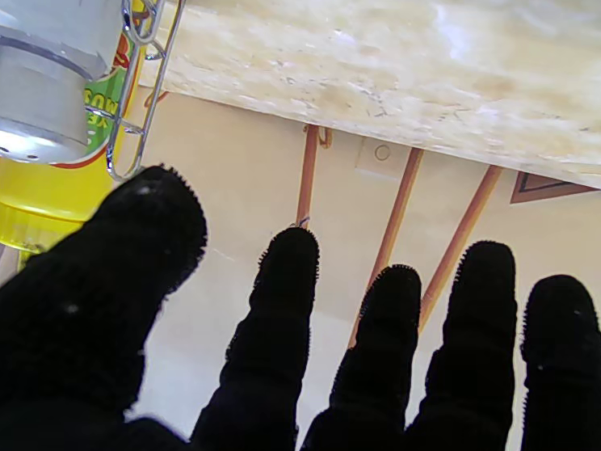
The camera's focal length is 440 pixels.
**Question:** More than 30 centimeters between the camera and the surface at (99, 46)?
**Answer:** No

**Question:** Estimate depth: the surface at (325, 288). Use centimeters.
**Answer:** The depth is 40.6 centimeters.

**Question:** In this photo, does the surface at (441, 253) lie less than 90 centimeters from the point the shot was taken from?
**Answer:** Yes

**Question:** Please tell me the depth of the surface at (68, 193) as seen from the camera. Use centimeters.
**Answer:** About 18.5 centimeters from the camera.

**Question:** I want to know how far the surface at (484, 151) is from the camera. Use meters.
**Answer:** About 0.327 meters.

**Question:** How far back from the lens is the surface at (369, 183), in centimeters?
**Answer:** Estimated at 40.9 centimeters.

